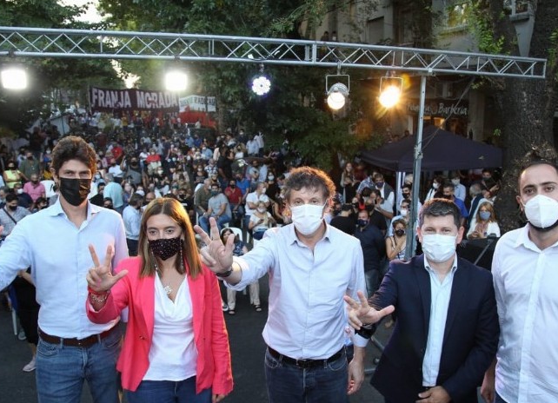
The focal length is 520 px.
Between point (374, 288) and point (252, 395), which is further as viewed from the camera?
point (374, 288)

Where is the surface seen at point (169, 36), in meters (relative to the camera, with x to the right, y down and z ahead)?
(-1.60, -2.40, 7.60)

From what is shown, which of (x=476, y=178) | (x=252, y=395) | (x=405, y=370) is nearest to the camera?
(x=405, y=370)

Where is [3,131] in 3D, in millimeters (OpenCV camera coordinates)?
(-10063, -2557, 19220)

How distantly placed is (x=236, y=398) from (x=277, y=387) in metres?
2.59

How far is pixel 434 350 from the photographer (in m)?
2.67

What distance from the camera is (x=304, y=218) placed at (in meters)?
2.89

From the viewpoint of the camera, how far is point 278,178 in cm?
1464

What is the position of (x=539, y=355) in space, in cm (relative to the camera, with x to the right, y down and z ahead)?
(127, 75, 246)

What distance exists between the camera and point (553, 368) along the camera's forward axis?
242 cm

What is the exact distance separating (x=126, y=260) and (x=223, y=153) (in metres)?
17.0

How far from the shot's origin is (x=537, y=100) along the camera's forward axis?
994cm

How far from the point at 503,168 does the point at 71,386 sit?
10.6m

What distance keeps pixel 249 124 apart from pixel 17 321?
8.26 metres

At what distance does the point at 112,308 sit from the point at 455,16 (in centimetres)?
1096

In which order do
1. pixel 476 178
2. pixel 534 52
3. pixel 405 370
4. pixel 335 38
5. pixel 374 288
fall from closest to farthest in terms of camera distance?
1. pixel 405 370
2. pixel 374 288
3. pixel 534 52
4. pixel 476 178
5. pixel 335 38

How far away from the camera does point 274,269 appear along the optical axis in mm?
2942

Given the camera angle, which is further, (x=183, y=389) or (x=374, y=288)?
(x=374, y=288)

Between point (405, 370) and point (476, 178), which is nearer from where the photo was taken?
point (405, 370)

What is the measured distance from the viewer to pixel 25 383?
223 inches

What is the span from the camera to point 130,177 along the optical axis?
15.4m

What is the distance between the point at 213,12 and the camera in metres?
11.5

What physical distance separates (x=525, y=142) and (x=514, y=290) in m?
8.58
